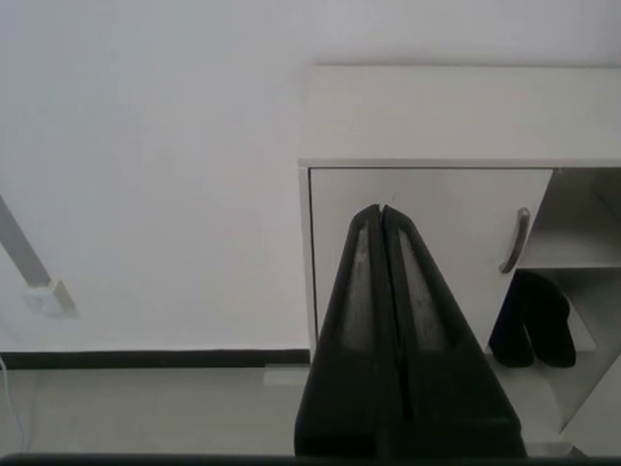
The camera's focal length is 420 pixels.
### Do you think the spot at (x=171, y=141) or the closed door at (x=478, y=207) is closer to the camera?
closed door at (x=478, y=207)

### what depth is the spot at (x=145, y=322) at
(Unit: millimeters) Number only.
1007

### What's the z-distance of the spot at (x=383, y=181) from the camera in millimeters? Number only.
406

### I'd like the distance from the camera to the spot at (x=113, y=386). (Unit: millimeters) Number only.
1092

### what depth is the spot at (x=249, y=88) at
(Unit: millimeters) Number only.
644

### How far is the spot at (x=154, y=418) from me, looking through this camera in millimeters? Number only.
1032

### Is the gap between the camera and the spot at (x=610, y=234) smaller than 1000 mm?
yes

